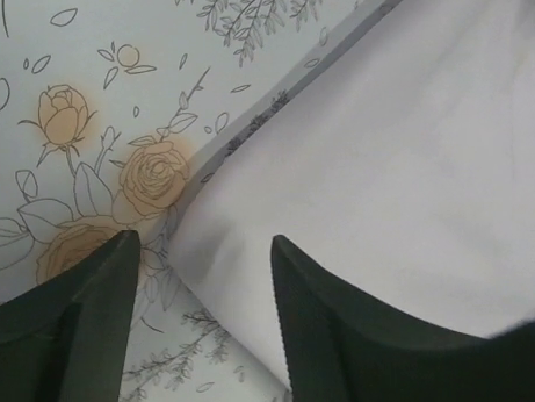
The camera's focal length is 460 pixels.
fingertip-to-white cloth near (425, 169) distance - 119 mm
